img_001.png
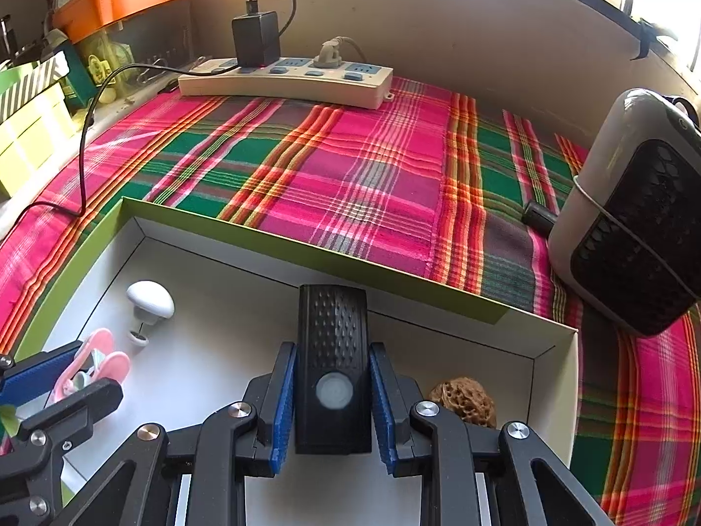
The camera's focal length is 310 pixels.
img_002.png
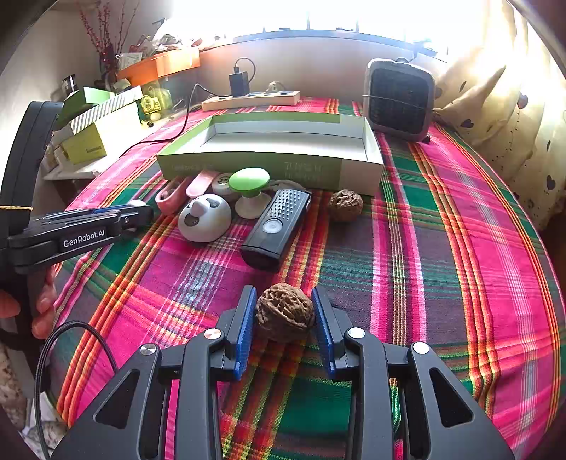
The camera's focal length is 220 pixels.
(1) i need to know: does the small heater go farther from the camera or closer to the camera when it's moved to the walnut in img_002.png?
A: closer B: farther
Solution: A: closer
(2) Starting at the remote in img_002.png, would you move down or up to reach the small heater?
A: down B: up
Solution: B: up
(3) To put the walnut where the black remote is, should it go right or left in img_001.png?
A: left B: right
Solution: A: left
